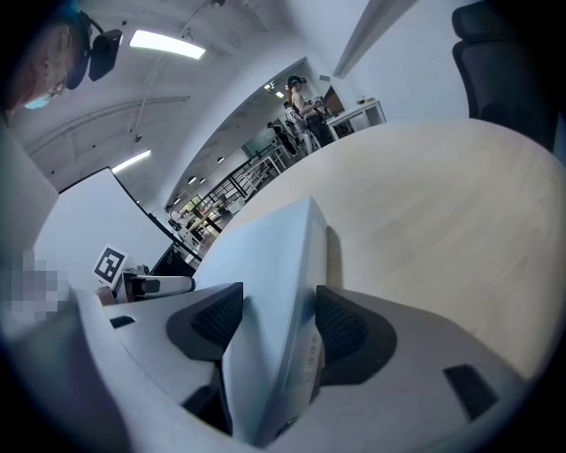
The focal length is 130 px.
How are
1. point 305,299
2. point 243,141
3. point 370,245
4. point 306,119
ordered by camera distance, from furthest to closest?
point 243,141 → point 306,119 → point 370,245 → point 305,299

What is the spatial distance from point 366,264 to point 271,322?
11.8cm

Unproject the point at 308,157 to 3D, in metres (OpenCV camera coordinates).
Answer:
(0.159, -0.328, 0.641)

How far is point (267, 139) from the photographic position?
4.724 metres

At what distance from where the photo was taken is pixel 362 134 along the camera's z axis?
446 millimetres

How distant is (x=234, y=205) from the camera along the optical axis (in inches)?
151.28

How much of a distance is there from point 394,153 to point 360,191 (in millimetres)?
162

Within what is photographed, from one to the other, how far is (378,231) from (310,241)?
106 mm

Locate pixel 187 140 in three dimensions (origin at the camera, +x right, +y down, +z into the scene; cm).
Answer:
(-267.3, -237.3, 314.0)

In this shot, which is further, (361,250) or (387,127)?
(387,127)

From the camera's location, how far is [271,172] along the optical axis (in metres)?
4.701

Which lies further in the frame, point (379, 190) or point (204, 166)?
point (204, 166)

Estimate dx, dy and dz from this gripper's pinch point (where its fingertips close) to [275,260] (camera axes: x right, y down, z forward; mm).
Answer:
(5, -18, 7)

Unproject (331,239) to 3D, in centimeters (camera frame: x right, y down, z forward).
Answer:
(8.1, 2.8, 19.0)

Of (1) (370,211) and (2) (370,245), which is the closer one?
(2) (370,245)

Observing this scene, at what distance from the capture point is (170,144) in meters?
3.252

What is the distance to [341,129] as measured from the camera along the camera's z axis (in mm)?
3848

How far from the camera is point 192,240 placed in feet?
6.432

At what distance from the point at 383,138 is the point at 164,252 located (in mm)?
1418

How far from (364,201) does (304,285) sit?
18.5 cm

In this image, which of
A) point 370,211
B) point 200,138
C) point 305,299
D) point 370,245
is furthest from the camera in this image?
point 200,138

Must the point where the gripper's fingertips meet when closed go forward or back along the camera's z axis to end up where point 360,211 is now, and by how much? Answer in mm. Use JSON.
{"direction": "forward", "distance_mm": 85}

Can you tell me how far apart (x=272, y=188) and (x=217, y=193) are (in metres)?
4.508

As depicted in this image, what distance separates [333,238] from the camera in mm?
189

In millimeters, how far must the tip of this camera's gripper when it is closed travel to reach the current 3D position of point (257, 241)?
48

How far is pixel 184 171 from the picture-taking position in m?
3.866

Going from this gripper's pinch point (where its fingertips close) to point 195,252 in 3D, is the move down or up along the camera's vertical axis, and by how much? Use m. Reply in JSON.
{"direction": "down", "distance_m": 0.430}
